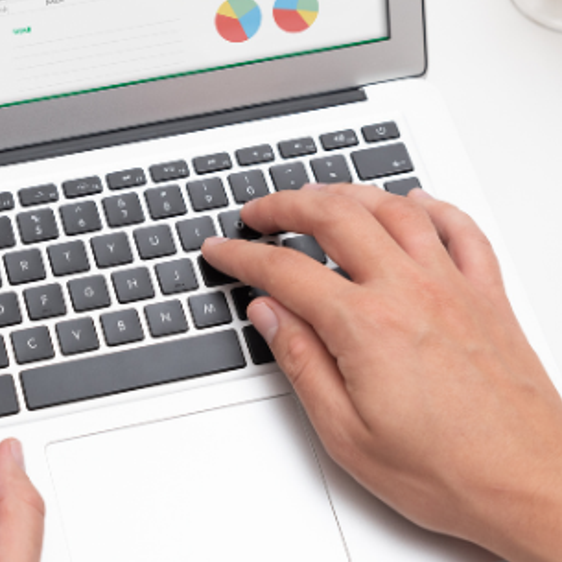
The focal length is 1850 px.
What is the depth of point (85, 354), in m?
0.754
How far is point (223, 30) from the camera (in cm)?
81.6
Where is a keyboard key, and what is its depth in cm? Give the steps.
Pixel: (131, 369)
Edge pixels: (23, 391), (240, 347)
Apparent size = sqrt((240 - 23)^2 + (391 - 347)^2) = 221 px
Actual size: about 9.0 cm
Depth = focal length * actual size / apparent size = 1850 * 9.0 / 221 = 75.3 cm
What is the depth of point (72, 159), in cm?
81.5
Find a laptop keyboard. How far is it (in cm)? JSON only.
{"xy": [69, 277], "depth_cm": 77.1}
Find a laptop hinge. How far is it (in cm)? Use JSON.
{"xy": [78, 144], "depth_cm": 82.0}
